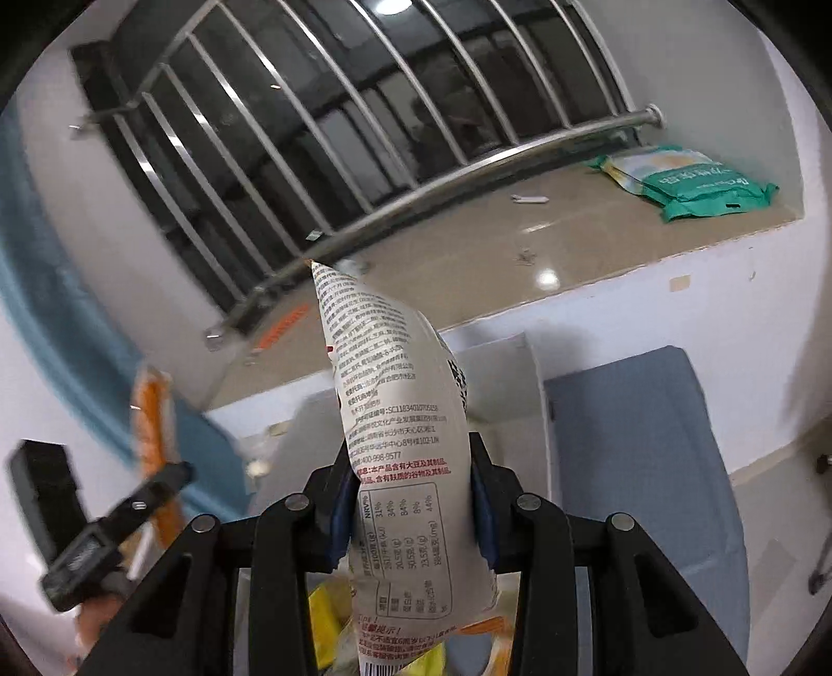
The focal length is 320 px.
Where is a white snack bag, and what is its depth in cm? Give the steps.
Location: (400, 416)
Endpoints: (352, 469), (470, 455)
Size in pixels = √((470 − 352)² + (469 − 455)²) = 119 px
True size ≈ 3.6 cm
Depth = focal length × true size / size in pixels = 320 × 3.6 / 119 = 9.7 cm
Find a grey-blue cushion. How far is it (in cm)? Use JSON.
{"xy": [634, 446], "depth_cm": 24.1}
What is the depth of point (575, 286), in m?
0.283
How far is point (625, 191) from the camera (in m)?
0.366
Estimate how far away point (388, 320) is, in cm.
10.7
